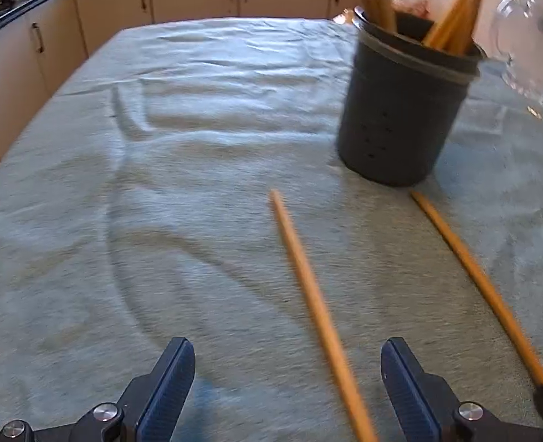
Quick one: depth of the surface at <305, 288>?
=> 16.7 centimetres.
depth of the surface at <41, 198>
=> 20.4 centimetres.
Need depth of the surface at <266, 211> from the camera.
=> 19.9 centimetres.
What's the depth to the surface at <291, 127>?
=> 25.7 centimetres.
which is deeper the surface at <386, 274> or the surface at <531, 80>
=> The surface at <531, 80>.
What distance is the surface at <469, 341> from the camera at?
=> 14.6 centimetres.
Q: distance between the surface at <291, 127> and the surface at <305, 288>?
=> 13.9 centimetres.
